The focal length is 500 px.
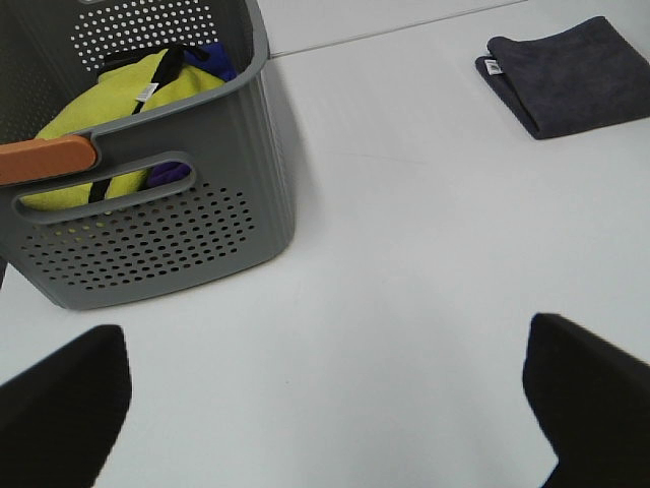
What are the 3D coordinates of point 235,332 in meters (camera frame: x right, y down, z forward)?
(-0.071, 0.090, 0.405)

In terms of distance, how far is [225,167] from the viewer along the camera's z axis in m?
0.339

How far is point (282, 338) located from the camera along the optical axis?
1.303 ft

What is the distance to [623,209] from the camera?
44.1 centimetres

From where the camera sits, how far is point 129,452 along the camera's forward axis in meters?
0.354

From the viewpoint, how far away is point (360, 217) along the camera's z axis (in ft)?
1.542

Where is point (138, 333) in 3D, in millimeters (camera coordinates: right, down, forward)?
(-152, 92, 416)

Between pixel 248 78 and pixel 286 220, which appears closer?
pixel 248 78

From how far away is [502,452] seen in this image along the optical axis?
1.061 ft

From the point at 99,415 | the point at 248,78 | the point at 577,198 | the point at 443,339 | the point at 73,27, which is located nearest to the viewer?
the point at 99,415

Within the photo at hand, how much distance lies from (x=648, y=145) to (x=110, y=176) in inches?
18.87

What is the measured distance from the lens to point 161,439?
14.02 inches

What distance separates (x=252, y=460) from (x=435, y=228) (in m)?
0.241

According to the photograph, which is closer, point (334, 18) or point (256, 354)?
point (256, 354)

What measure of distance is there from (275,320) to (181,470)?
0.124m

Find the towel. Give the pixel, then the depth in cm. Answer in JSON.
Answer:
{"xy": [569, 76], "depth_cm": 54.2}

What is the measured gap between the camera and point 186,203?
35.5 centimetres

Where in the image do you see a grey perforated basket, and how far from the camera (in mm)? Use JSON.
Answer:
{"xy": [174, 234], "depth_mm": 376}

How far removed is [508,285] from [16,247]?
368mm
